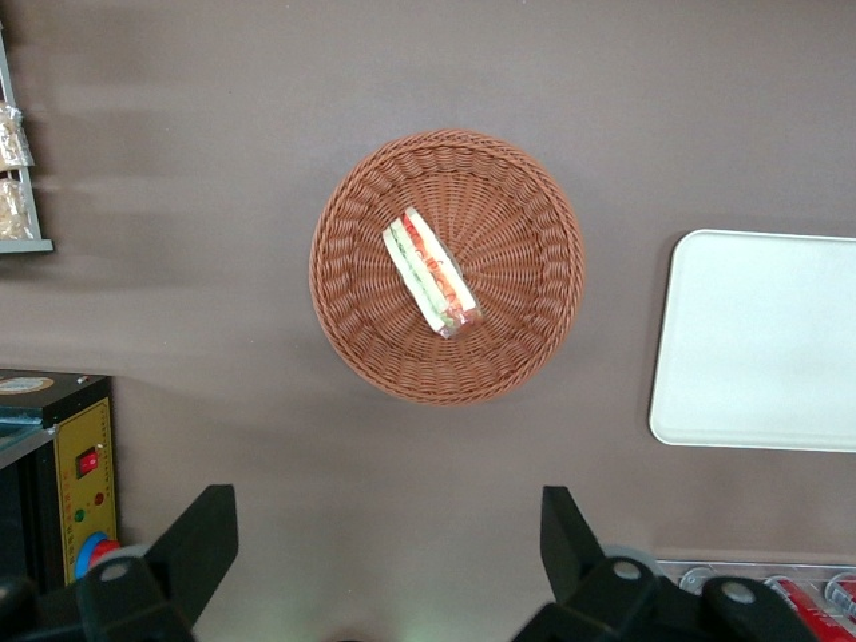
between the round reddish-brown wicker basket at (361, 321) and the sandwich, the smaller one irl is the sandwich.
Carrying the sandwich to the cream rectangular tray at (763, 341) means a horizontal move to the right in the frame.
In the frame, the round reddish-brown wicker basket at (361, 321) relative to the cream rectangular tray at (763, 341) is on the left.
